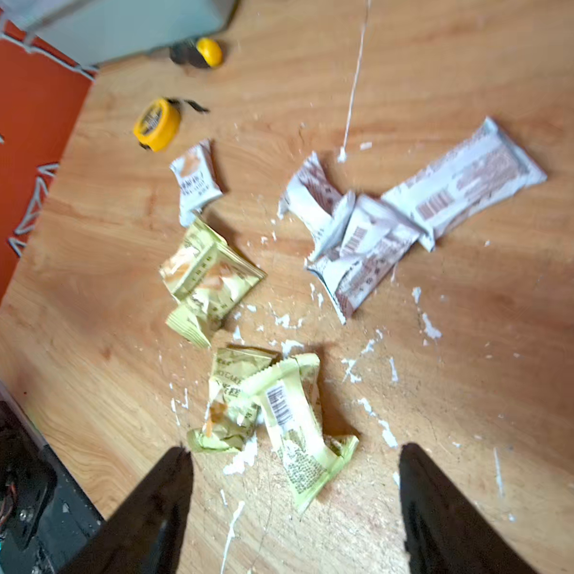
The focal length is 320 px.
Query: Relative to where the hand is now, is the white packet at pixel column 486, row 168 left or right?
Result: right
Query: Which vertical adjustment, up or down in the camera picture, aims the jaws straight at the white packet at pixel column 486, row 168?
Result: up
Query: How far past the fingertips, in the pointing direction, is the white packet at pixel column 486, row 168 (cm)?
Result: 13.7 centimetres
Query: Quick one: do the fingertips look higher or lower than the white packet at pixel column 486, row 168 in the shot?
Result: lower
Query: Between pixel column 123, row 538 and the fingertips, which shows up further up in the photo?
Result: the fingertips
